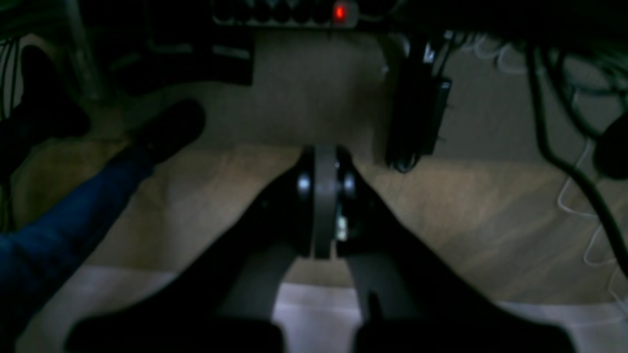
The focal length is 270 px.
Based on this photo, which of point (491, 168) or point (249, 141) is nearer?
point (491, 168)

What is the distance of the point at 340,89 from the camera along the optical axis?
1.986 ft

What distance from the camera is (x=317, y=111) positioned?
63.3 centimetres

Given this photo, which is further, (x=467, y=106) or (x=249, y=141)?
(x=249, y=141)

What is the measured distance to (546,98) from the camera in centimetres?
51.2

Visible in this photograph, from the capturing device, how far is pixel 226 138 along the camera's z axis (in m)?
0.687

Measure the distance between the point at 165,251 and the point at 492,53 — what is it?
1014 millimetres

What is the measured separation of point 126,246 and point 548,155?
1.195m

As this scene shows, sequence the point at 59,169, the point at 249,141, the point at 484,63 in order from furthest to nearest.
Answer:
the point at 59,169
the point at 249,141
the point at 484,63

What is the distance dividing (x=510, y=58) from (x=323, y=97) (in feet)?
1.210

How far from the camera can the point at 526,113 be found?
532mm

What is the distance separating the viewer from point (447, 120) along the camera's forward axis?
0.552 metres

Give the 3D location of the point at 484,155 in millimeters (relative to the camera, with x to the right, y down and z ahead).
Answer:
(363, -51, 583)

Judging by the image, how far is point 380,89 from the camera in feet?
1.956

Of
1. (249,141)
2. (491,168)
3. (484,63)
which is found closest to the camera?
(484,63)

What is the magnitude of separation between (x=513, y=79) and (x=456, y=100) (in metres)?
0.104

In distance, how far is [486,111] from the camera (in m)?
0.535

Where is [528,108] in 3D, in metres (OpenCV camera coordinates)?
(0.419, -0.140, 0.526)

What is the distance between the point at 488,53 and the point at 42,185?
3.998 ft

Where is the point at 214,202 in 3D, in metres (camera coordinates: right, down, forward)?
(-0.302, 0.070, 0.774)

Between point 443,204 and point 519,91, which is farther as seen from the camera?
point 443,204

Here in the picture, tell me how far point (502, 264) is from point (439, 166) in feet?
1.215

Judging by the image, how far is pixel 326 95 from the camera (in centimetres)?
61.5
